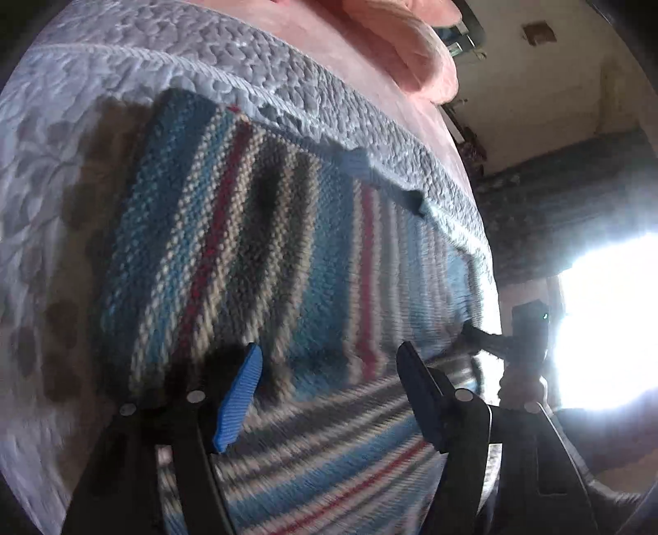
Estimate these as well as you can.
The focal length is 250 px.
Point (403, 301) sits 22.4 cm from the camera.
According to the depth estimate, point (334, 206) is 18.4 cm from the camera.
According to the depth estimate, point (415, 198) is 31.4 cm from the camera.
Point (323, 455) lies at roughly 13.7 cm from the camera.
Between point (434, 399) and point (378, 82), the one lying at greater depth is point (378, 82).
